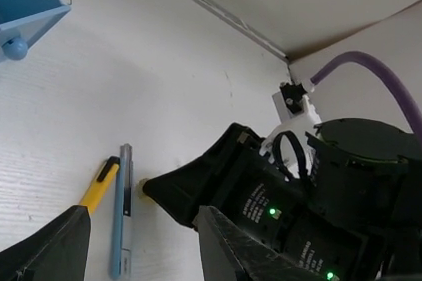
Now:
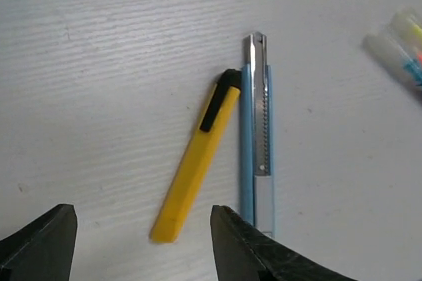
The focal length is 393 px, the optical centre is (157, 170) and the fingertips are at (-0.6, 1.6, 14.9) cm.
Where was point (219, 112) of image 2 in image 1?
[108, 174]
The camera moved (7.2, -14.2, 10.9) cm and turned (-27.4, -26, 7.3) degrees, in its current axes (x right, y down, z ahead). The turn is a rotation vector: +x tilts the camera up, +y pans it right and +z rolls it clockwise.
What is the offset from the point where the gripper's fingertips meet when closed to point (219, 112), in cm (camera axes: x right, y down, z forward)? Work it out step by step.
Same point in image 1: (108, 174)
Lens distortion: small
Corrected for the turn = (108, 174) rotated by (27.4, 26, -7.3) degrees = (287, -43)
Disparity in y = -43 − 112 = -155 px
Pixels from centre = -43 − 170 = -213 px
Depth = (focal length × move down − pixels from centre × move ahead) ÷ disparity = (393 × (-14.2) − (-213) × 10.9) ÷ (-155) = (-5580.6 − (-2321.7)) ÷ (-155) = -3258.9 ÷ (-155) = 21.0 cm
Right of the camera = (x − centre x) × depth ÷ focal length = (219 − 157) × 21.0 ÷ 393 = 3.3 cm
Down from the camera = (y − centre y) × depth ÷ focal length = (112 − 170) × 21.0 ÷ 393 = -3.1 cm
From the fingertips = (right, down, depth) − fingertips = (3.3, -3.1, 21.0) − (-0.6, 1.6, 14.9) = (3.9, -4.7, 6.1) cm
Is that point where the fingertips would close? no
